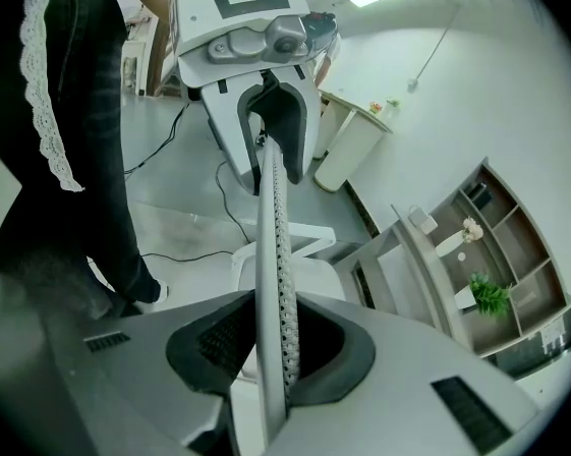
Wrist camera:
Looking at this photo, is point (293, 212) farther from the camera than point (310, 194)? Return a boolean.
false
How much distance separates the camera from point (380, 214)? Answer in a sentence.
It's about 125 centimeters away.
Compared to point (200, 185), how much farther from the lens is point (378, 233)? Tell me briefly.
Something like 44 centimeters.
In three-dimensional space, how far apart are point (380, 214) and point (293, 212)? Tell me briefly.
About 81 centimeters.
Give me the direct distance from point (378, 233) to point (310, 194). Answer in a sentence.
It's about 68 centimeters.
